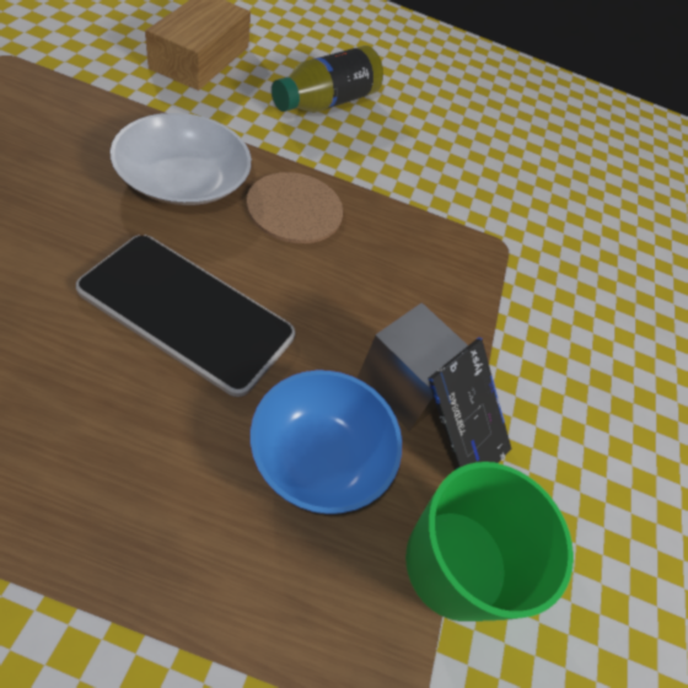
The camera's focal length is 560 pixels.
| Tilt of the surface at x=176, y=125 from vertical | 39 degrees |
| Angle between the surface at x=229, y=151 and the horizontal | 44 degrees |
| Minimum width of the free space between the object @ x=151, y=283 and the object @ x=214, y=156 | 31 mm |
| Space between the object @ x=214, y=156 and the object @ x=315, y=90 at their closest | 74 mm |
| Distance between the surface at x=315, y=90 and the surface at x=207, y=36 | 122 mm |
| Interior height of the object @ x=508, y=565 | 64 mm |
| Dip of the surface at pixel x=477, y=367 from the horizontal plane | 46 degrees |
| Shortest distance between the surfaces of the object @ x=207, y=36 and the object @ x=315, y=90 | 70 mm |
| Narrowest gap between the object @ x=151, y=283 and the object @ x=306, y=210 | 70 mm |
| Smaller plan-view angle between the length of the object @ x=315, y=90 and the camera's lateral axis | 41 degrees |
